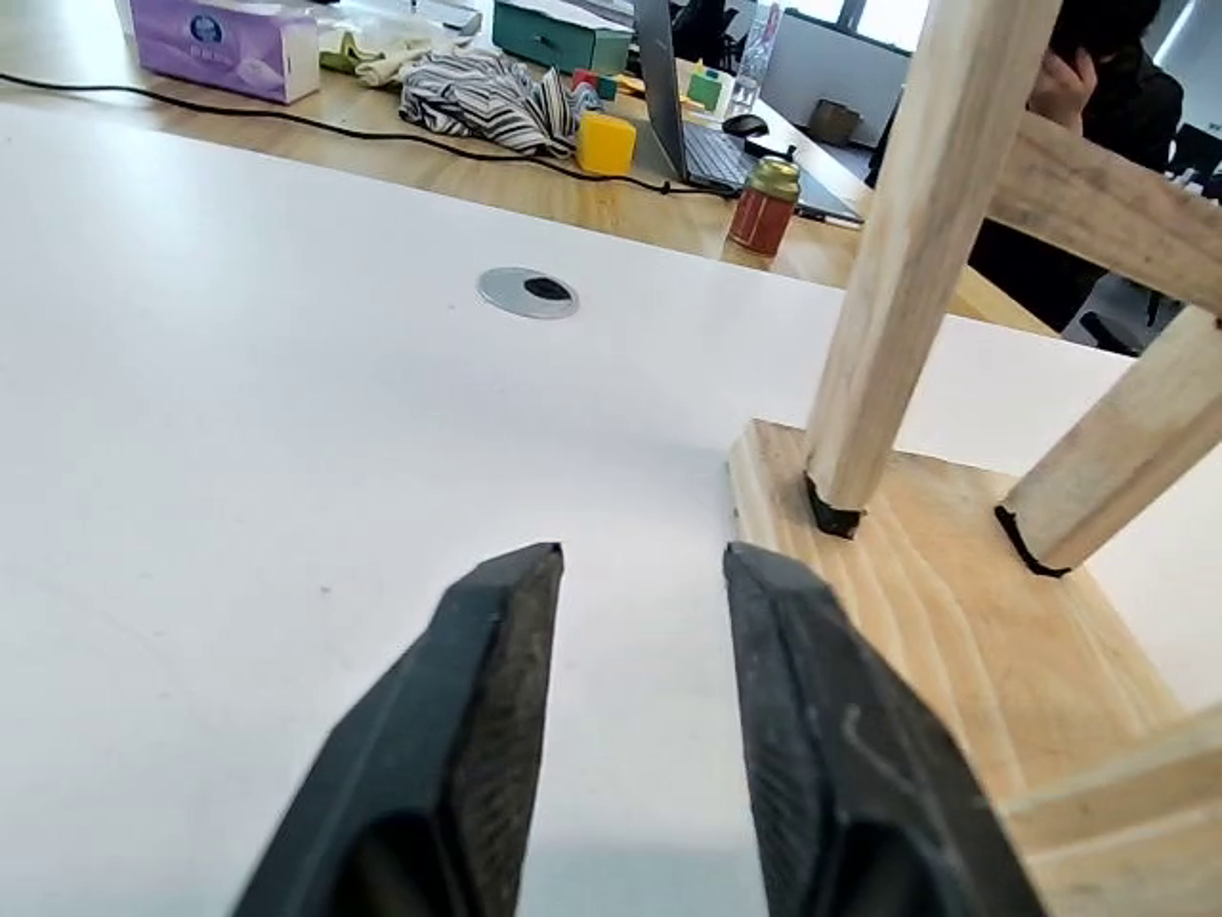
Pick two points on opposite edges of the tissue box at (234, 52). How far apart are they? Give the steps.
Actual size: about 15.3 cm
Endpoints: (138, 52), (317, 52)
Apparent size = 317 - 138 = 179 px
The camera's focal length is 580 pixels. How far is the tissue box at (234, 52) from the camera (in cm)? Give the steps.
Distance = focal length * actual size / apparent size = 580 * 15.3 / 179 = 49.6 cm
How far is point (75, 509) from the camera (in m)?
0.172
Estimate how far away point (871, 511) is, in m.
0.230
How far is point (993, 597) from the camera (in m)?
0.214
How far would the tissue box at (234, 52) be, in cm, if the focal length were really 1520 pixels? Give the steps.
Distance = focal length * actual size / apparent size = 1520 * 15.3 / 179 = 129.9 cm
